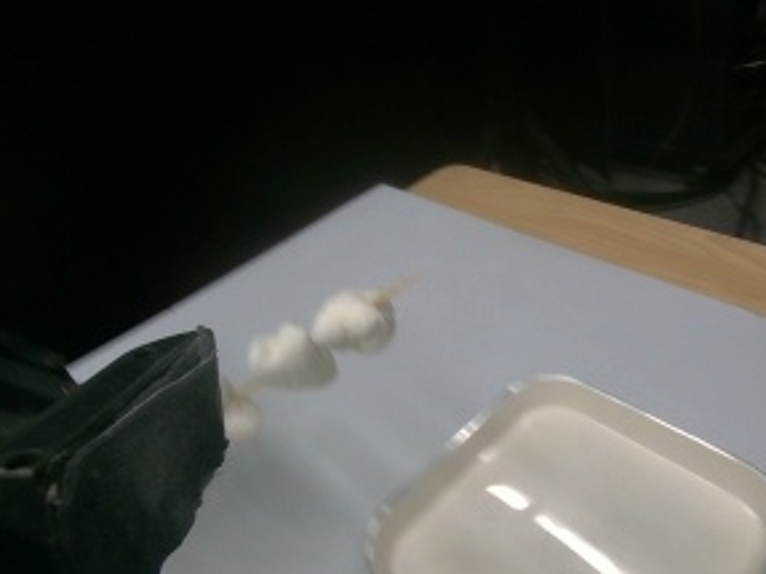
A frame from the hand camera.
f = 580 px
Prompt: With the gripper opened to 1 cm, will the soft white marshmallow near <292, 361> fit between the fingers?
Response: No.

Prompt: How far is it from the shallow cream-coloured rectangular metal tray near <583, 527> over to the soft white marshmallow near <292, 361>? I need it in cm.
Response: 17.1 cm.

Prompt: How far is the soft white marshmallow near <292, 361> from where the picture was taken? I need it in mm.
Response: 183 mm.

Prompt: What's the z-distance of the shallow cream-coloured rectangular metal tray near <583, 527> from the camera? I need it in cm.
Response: 27.6 cm.

